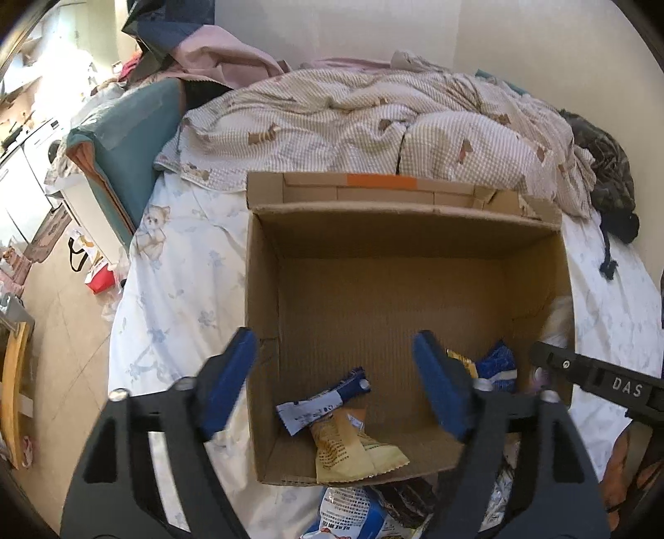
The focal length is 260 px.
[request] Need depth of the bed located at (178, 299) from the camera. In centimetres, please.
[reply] 28.4
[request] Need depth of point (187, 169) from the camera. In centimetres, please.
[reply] 41.1
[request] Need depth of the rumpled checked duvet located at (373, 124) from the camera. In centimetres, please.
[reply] 42.5
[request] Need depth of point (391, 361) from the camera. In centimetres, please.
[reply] 23.2
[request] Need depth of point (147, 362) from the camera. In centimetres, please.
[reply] 22.6
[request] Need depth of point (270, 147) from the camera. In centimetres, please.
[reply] 47.0
